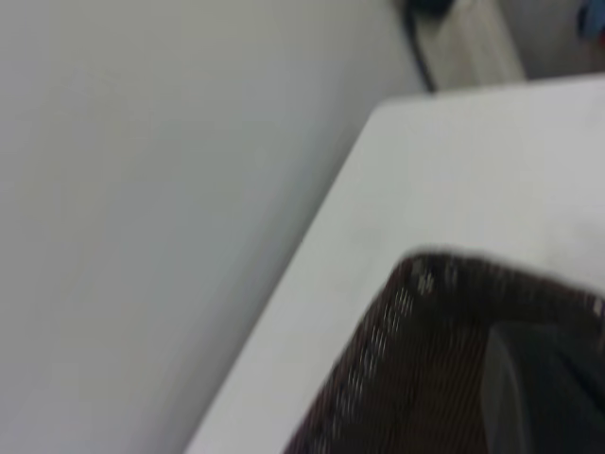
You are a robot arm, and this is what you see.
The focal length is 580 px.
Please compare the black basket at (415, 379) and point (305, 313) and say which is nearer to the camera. the black basket at (415, 379)
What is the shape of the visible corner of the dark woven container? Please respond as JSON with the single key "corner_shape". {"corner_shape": "rounded"}
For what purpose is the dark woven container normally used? Holding or storing items
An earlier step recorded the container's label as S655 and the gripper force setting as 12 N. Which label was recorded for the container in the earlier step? S655
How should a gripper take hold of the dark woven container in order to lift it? Grip its rim firmly but gently
